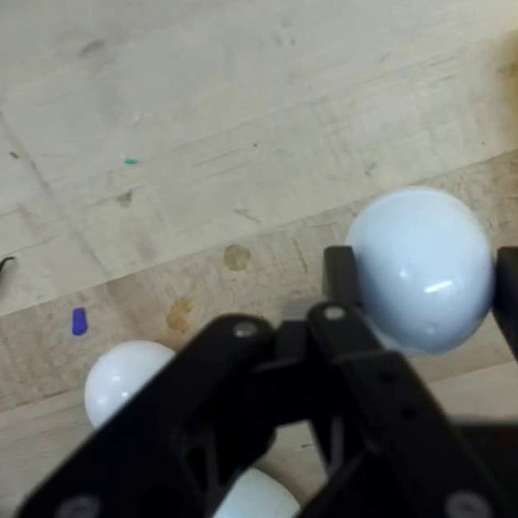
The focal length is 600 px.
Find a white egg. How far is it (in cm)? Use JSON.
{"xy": [421, 265], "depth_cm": 16.8}
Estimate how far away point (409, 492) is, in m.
0.072
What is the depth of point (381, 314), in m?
0.172
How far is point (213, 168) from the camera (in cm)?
25.6
